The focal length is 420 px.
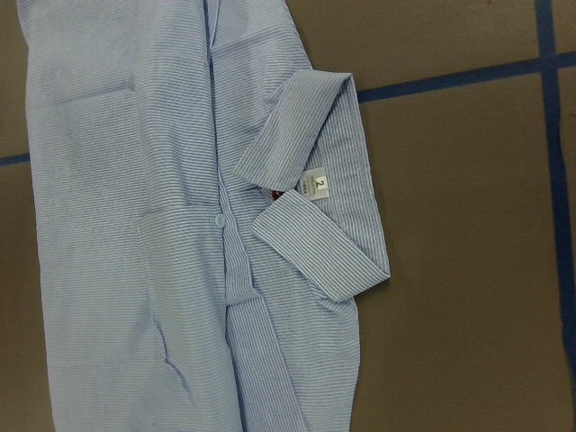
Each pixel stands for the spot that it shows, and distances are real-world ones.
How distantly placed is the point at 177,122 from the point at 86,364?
26.2 centimetres

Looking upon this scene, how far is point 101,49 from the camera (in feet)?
1.423

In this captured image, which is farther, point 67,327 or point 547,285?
point 67,327

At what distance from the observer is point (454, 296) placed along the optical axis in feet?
1.007

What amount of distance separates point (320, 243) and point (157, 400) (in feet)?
0.718

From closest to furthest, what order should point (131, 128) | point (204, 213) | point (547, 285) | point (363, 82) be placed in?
point (547, 285) < point (363, 82) < point (204, 213) < point (131, 128)

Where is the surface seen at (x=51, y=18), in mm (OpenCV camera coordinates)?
(-267, -221, 466)

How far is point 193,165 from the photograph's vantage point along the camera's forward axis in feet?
1.234

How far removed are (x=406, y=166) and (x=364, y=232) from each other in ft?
0.197

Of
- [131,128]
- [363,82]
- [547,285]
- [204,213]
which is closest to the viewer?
[547,285]

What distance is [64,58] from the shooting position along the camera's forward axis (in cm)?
45.7

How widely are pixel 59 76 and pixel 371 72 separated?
1.133 ft

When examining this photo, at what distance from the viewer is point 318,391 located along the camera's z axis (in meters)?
0.339

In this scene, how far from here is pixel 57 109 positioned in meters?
0.459

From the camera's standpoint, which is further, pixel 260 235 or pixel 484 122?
pixel 260 235

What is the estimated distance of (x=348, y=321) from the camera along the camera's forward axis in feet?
1.068

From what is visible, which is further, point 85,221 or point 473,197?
point 85,221

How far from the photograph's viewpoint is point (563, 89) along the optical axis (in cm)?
28.3

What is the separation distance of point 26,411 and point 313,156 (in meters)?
0.443

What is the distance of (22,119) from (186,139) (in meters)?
0.248

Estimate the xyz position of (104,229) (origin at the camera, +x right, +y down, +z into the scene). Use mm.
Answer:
(-189, 16, 426)

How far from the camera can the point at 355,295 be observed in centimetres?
33.6

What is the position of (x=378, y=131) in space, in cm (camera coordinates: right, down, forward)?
(7.1, -6.6, 32.9)
